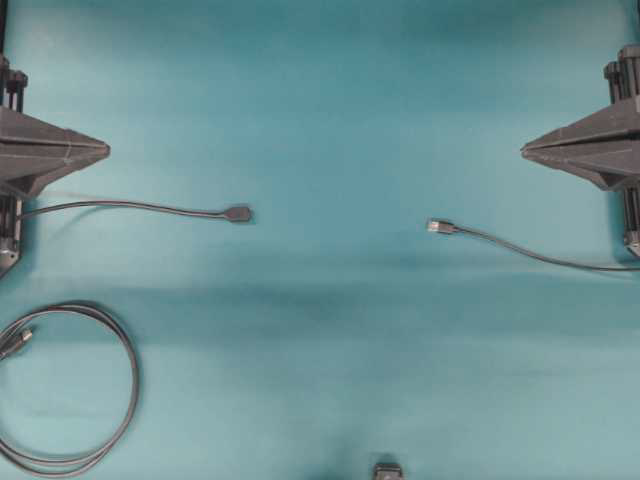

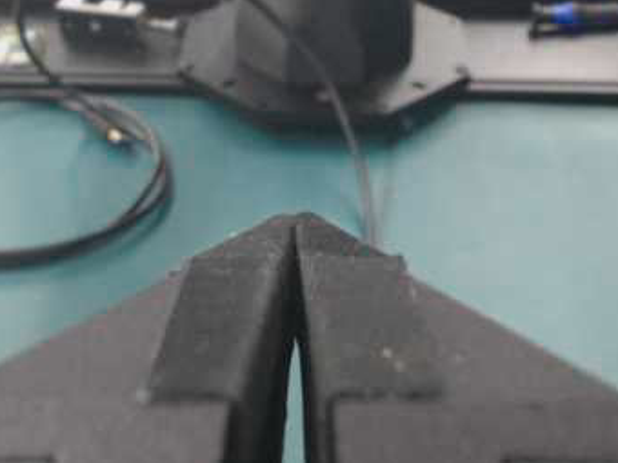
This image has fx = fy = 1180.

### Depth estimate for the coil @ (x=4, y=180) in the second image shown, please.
67.6 centimetres

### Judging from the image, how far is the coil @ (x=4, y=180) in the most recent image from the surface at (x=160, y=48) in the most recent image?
18.5 centimetres

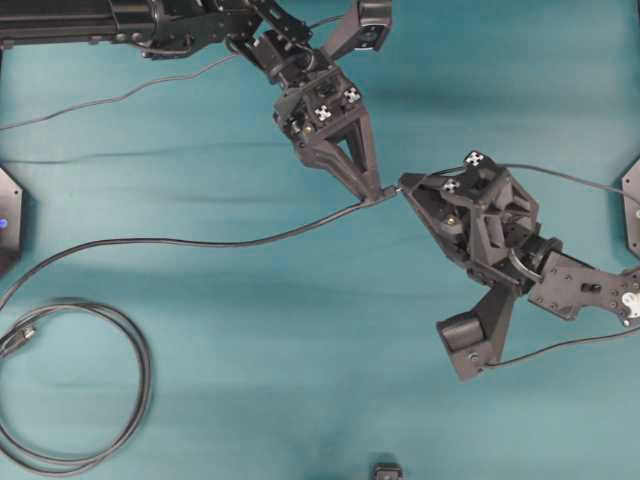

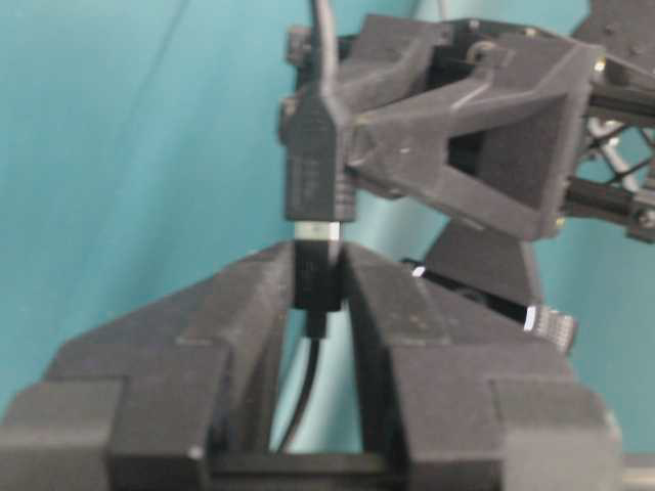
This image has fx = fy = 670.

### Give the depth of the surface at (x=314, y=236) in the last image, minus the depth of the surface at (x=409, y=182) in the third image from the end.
-51.9 centimetres

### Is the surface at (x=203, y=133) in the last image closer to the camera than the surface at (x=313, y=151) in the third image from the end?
yes

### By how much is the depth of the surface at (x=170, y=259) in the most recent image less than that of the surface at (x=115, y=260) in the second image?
24.9 centimetres

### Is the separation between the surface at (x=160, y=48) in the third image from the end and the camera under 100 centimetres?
yes

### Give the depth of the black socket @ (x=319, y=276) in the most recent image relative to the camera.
15.9 centimetres

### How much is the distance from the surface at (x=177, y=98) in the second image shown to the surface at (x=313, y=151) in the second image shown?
11.6 centimetres

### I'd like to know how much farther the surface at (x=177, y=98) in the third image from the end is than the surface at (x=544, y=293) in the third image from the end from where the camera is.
18.5 centimetres

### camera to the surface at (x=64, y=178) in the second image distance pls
67.5 centimetres

